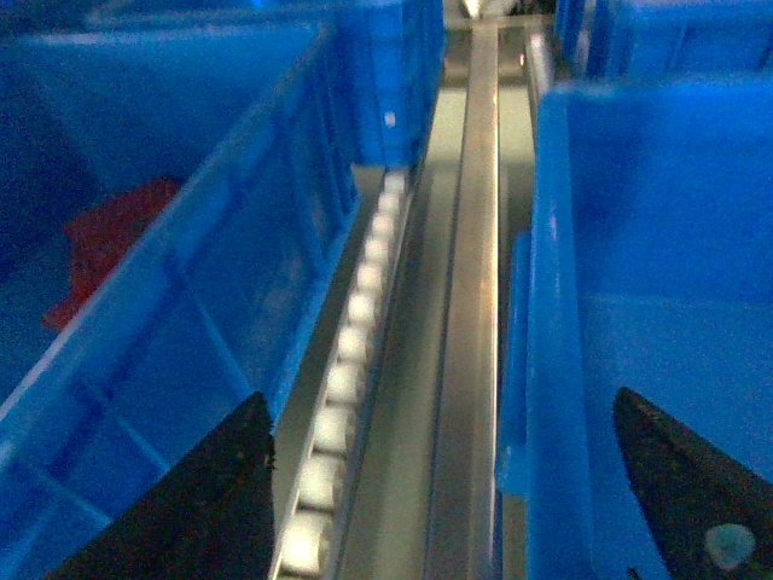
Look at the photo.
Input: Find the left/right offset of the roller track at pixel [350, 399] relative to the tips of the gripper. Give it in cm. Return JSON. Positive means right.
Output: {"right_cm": -4.1}
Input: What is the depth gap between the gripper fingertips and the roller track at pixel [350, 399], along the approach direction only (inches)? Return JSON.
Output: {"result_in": 7.3}
